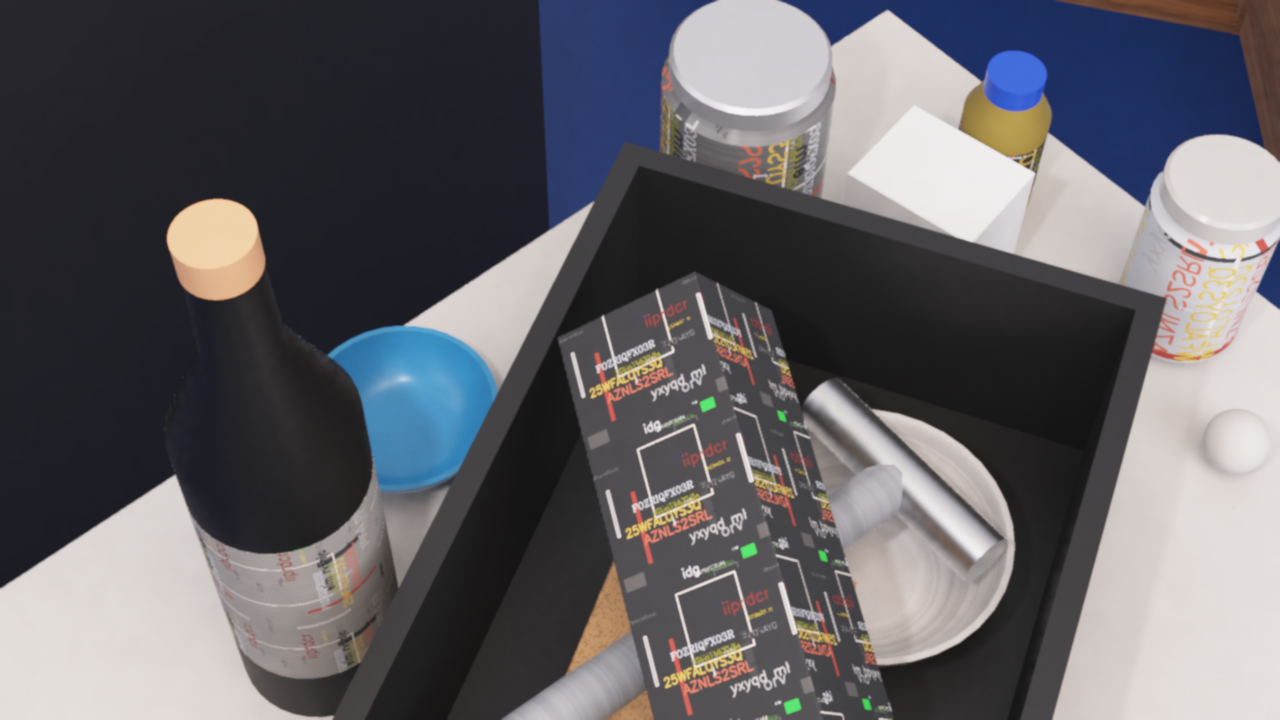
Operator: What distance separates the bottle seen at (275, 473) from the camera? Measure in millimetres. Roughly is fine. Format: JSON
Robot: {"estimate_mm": 711}
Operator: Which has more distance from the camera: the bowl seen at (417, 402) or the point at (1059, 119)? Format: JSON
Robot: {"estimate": "point at (1059, 119)"}
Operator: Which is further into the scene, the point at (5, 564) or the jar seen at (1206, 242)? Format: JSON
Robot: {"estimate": "point at (5, 564)"}
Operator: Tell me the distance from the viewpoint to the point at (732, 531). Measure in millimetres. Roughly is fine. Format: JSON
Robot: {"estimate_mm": 733}
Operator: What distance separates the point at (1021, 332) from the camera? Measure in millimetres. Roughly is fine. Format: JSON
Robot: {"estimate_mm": 897}
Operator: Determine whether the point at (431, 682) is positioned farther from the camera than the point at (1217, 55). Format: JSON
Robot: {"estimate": false}
